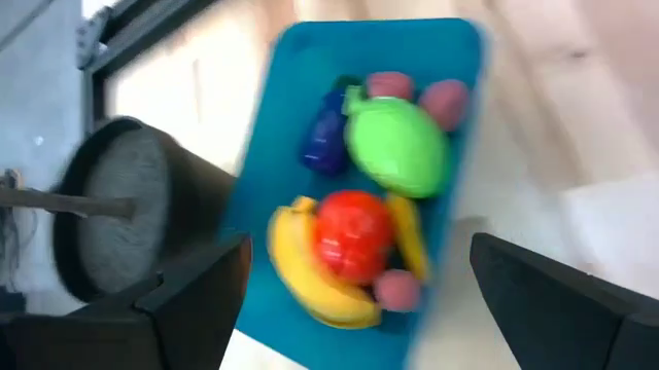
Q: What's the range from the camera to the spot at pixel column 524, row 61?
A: 22 centimeters
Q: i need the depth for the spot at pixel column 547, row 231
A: 19 centimeters
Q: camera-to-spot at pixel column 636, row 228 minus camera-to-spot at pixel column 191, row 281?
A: 10 centimeters
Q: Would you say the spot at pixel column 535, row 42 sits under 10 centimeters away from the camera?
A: Nope
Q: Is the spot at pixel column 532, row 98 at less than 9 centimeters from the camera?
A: Nope
